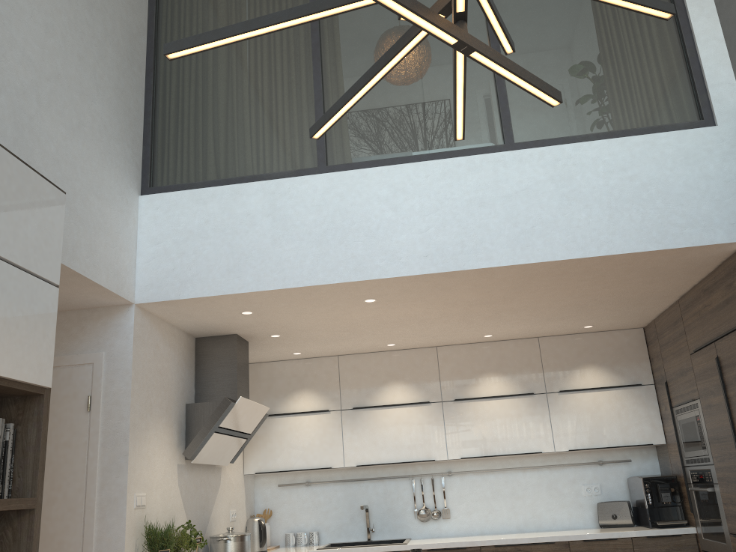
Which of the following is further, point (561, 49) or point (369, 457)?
point (369, 457)

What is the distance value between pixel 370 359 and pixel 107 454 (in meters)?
2.57

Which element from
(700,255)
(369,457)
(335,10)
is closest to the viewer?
(335,10)

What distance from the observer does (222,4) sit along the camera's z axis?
4.55m

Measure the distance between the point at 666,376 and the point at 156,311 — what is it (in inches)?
148

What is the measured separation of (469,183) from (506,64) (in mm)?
2672

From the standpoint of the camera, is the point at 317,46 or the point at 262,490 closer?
the point at 317,46

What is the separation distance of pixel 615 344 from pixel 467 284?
7.16 ft

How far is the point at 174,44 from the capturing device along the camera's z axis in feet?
4.44

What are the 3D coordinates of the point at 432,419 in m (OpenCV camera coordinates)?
(0.54, 1.19, 5.54)

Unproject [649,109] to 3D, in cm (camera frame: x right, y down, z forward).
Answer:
(165, -98, 392)

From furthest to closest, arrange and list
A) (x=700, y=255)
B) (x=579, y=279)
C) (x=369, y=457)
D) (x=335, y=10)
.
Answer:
(x=369, y=457)
(x=579, y=279)
(x=700, y=255)
(x=335, y=10)

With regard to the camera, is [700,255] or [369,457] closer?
[700,255]

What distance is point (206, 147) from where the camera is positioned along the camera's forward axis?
4230 millimetres

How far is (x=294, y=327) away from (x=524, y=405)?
208 centimetres

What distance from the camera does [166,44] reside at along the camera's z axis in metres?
1.36

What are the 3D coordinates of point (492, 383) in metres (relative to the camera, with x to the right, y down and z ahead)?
(1.04, 0.90, 5.56)

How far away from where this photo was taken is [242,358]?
486cm

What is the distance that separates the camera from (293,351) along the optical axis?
5.53 metres

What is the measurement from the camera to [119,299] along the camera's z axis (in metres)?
3.82

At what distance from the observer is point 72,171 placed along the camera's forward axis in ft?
11.1

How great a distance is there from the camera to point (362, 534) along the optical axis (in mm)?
5638

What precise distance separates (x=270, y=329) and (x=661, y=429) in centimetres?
319
